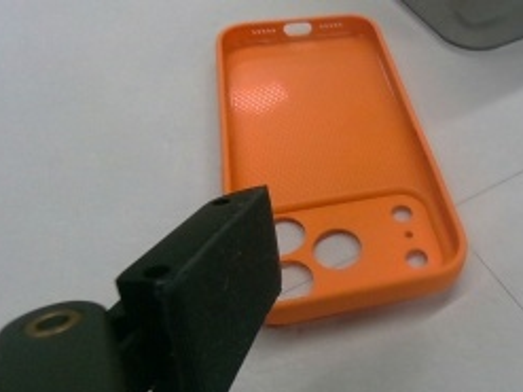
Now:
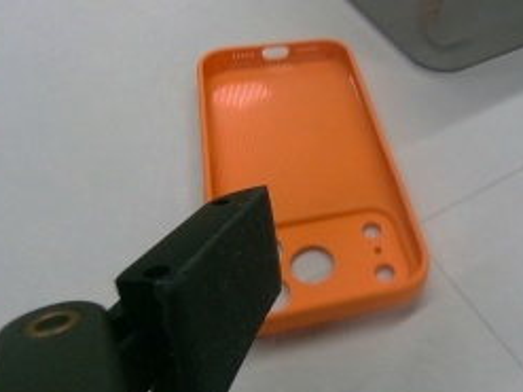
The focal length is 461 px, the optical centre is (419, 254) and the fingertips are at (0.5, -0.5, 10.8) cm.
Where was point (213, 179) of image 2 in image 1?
[231, 161]
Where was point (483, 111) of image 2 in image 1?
[519, 91]
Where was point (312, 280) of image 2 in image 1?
[337, 266]
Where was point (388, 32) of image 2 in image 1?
[417, 9]
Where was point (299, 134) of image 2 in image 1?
[323, 113]
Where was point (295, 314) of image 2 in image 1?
[318, 302]
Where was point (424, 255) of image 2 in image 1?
[461, 240]
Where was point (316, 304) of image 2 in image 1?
[341, 291]
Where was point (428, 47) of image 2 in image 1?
[459, 25]
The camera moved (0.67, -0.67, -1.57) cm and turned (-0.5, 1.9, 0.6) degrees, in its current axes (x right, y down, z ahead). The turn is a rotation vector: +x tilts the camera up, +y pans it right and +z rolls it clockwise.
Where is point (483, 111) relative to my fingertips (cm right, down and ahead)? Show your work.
Match in image 1: (519, 91)
Lens distortion: small
With the camera's turn undone = (519, 91) rotated by (0.5, -1.9, -0.6) degrees = (502, 87)
Disparity in y = 87 - 111 = -24 px
Pixels from centre = 87 - 254 = -167 px
Depth = (focal length * move down - pixels from centre * move ahead) / disparity = (461 * (-0.67) - (-167) * (-1.57)) / (-24) = (-308.87 - 262.19) / (-24) = -571.06 / (-24) = 23.8 cm
Right of the camera = (x - centre x) * depth / focal length = (483 - 419) * 23.8 / 461 = 3.3 cm
Down from the camera = (y - centre y) * depth / focal length = (111 - 254) * 23.8 / 461 = -7.4 cm
From the fingertips = (right, down, depth) - fingertips = (3.3, -7.4, 23.8) - (0.5, -0.5, 10.8) = (2.8, -6.9, 13.0) cm
Between the fingers? no
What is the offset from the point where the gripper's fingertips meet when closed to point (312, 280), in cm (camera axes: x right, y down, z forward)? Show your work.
Match in image 1: (337, 266)
Lens distortion: small
With the camera's turn undone = (337, 266) rotated by (0.5, -1.9, -0.6) degrees = (321, 263)
Disparity in y = 263 - 280 = -17 px
Pixels from centre = 263 - 254 = 9 px
Depth = (focal length * move down - pixels from centre * move ahead) / disparity = (461 * (-0.67) - 9 * (-1.57)) / (-17) = (-308.87 - (-14.13)) / (-17) = -294.74 / (-17) = 17.3 cm
Right of the camera = (x - centre x) * depth / focal length = (312 - 419) * 17.3 / 461 = -4.0 cm
Down from the camera = (y - centre y) * depth / focal length = (280 - 254) * 17.3 / 461 = 1.0 cm
From the fingertips = (right, down, depth) - fingertips = (-4.0, 1.0, 17.3) - (0.5, -0.5, 10.8) = (-4.5, 1.5, 6.5) cm
Between the fingers? no
